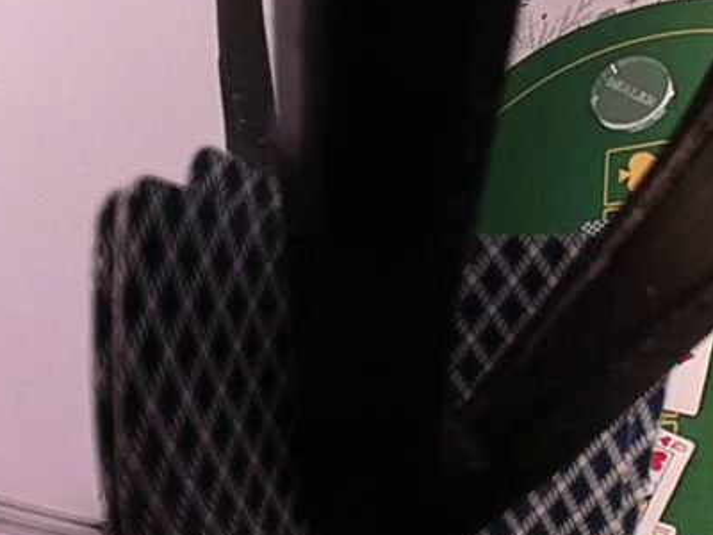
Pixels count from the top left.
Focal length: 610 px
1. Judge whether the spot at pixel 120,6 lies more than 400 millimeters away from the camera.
Yes.
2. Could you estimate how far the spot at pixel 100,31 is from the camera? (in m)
About 0.529 meters.
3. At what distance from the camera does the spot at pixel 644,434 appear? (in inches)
Somewhere near 2.1 inches.
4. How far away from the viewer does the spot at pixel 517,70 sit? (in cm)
It's 46.8 centimeters away.
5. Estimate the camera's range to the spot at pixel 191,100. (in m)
Roughly 0.607 meters from the viewpoint.
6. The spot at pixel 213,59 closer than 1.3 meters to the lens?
Yes.
